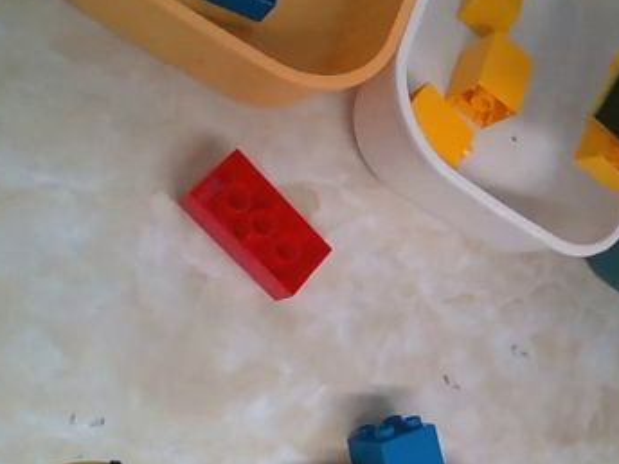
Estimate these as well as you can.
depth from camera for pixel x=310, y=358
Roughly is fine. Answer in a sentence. That's 34cm.
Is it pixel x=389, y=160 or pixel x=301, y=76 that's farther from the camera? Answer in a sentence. It would be pixel x=389, y=160.
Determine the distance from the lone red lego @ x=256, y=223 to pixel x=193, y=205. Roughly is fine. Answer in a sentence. It comes to 3cm.
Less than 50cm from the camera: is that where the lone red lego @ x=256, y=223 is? Yep
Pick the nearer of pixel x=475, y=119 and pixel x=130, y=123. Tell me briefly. Should be pixel x=130, y=123.
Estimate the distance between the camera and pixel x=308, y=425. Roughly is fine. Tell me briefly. Approximately 34cm.
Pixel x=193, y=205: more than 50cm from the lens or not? Nope
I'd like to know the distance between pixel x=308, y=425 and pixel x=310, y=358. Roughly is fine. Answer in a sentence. They're about 3cm apart.
